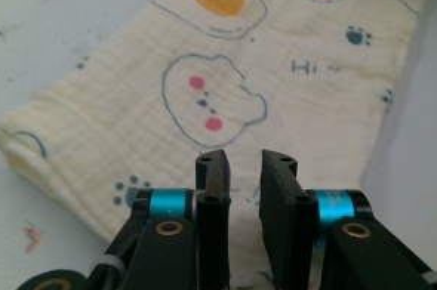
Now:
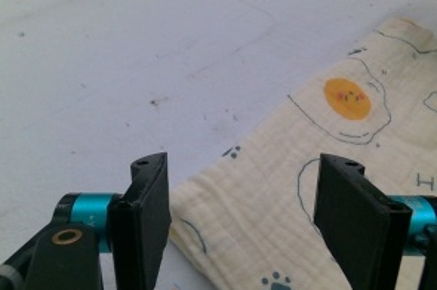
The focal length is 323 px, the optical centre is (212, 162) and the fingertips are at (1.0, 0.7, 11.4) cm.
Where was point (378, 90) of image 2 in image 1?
out of view
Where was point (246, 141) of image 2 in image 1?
[100, 48]
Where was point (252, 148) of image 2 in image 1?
[104, 53]
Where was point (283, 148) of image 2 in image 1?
[144, 48]
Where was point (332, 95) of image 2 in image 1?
out of view
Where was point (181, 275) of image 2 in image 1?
[33, 209]
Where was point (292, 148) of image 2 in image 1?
[155, 47]
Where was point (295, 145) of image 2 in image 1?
[159, 43]
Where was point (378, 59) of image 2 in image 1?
out of view
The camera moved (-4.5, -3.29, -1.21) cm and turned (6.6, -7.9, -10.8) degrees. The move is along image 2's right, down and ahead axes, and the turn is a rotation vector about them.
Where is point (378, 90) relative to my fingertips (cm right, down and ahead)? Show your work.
Match in image 1: out of view, so can't triangulate
Depth ≈ 23.5 cm
Right of the camera = (x − centre x) × depth / focal length = (378 − 212) × 23.5 / 323 = 12.1 cm
Down from the camera = (y − centre y) × depth / focal length = (90 − 162) × 23.5 / 323 = -5.2 cm
Offset = (right, down, depth) − fingertips = (12.1, -5.2, 23.5) − (1.0, 0.7, 11.4) = (11.1, -5.9, 12.1) cm
If I closed now, would that point be between the fingertips? no
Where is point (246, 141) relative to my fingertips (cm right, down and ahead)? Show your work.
Match in image 1: (100, 48)
Lens distortion: small
With the camera's turn undone = (100, 48) rotated by (-6.6, 7.9, 10.8) degrees = (169, 78)
Parallax in x = 169 − 246 = -77 px
Pixels from centre = 169 − 212 = -43 px
Depth = (focal length × move right − pixels from centre × move ahead) / parallax = (323 × (-4.5) − (-43) × (-1.21)) / (-77) = (-1453.5 − 52.03) / (-77) = -1505.53 / (-77) = 19.6 cm
Right of the camera = (x − centre x) × depth / focal length = (246 − 212) × 19.6 / 323 = 2.1 cm
Down from the camera = (y − centre y) × depth / focal length = (141 − 162) × 19.6 / 323 = -1.3 cm
Offset = (right, down, depth) − fingertips = (2.1, -1.3, 19.6) − (1.0, 0.7, 11.4) = (1.1, -2.0, 8.2) cm
If I closed now, would that point be between the fingertips? no
